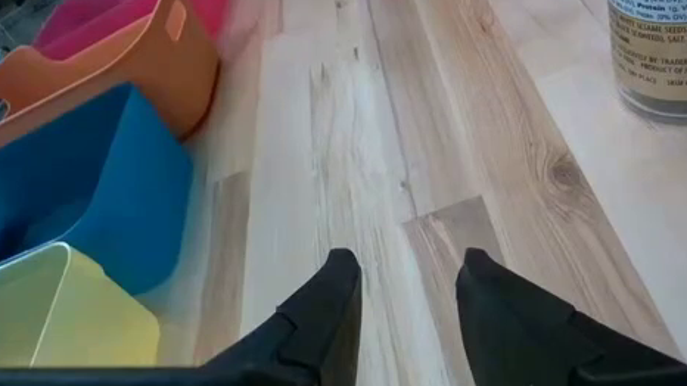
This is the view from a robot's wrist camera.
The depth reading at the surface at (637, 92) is 20 cm.
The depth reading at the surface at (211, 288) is 27 cm.
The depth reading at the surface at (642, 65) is 18 cm.
